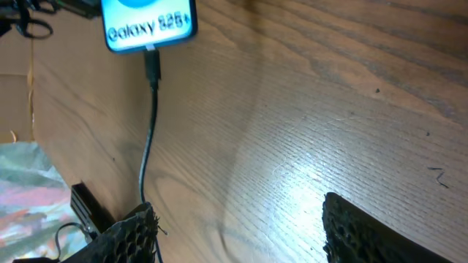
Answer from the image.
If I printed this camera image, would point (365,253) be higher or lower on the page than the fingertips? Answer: Lower
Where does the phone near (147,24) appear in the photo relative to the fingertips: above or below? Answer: Above
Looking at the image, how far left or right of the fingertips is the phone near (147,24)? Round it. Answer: Left 6 cm
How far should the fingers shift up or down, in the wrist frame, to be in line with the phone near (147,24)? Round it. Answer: Up 7 cm
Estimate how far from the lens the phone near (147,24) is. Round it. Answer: 17 cm
